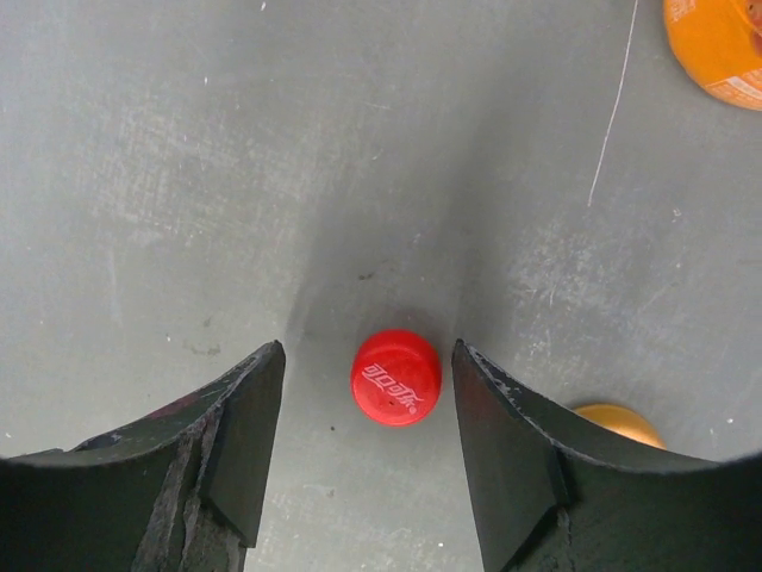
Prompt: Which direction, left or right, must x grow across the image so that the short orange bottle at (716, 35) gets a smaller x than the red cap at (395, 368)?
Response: Left

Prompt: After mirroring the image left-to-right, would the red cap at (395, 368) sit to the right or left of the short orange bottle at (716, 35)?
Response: Right

